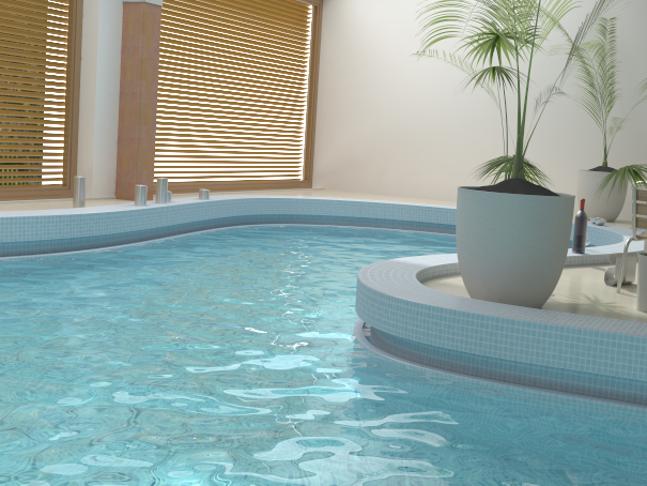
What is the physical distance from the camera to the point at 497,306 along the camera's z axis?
188 inches

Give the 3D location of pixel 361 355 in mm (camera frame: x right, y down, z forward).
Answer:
(205, 595, 5020)

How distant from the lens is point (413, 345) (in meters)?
4.98

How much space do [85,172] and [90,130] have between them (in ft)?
1.55

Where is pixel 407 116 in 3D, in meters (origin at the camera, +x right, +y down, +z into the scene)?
(1.30, -1.95, 14.48)

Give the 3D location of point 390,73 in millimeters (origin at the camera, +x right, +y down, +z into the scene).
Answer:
(1041, -2619, 14566)

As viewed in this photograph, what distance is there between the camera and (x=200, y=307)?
6.10 meters

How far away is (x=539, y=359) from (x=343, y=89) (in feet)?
35.9

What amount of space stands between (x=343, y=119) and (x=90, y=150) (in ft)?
17.7

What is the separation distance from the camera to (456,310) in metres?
4.65

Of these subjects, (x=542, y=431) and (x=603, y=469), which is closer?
(x=603, y=469)

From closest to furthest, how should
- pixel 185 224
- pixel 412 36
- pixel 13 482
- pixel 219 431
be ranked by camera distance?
1. pixel 13 482
2. pixel 219 431
3. pixel 185 224
4. pixel 412 36

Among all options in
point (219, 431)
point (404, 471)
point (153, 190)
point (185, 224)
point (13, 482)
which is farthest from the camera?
point (153, 190)

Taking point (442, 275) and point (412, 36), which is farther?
point (412, 36)

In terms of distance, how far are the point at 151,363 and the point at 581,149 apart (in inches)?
390

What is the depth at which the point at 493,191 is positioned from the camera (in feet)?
17.1

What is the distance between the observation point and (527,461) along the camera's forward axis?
11.4 ft

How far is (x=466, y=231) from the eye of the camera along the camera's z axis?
516cm

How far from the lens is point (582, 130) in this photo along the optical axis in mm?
13219

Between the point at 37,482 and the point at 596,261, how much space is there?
539 centimetres

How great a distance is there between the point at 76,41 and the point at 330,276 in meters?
4.54

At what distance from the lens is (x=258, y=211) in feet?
37.5
